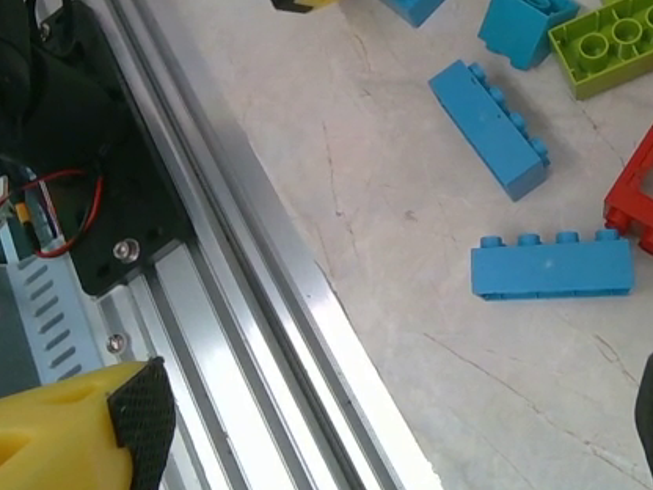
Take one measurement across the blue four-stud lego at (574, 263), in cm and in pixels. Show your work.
Real span: about 6.3 cm
Edges: (472, 267), (633, 261)
Apparent span = sqrt((633 - 472)^2 + (267 - 261)^2) = 161 px
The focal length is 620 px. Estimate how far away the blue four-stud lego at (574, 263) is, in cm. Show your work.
Distance from the camera = focal length * real span / apparent span = 620 * 6.3 / 161 = 24.3 cm
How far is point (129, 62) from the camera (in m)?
0.390
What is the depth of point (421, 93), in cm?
32.4
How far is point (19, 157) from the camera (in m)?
0.323
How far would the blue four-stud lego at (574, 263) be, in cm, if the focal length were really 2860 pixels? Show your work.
Distance from the camera = focal length * real span / apparent span = 2860 * 6.3 / 161 = 111.9 cm
